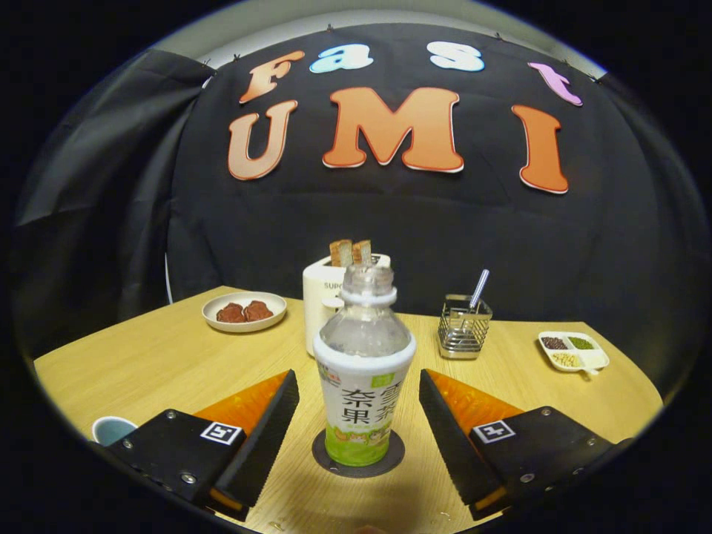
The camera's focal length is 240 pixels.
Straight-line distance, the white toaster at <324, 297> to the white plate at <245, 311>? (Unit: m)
0.279 m
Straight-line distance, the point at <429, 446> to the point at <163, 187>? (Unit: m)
1.200 m
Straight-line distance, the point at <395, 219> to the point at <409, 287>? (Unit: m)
0.180 m
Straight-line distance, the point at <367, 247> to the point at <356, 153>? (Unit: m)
0.288 m
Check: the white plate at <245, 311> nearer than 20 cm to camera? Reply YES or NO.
NO
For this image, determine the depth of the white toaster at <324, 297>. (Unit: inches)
12.3 in
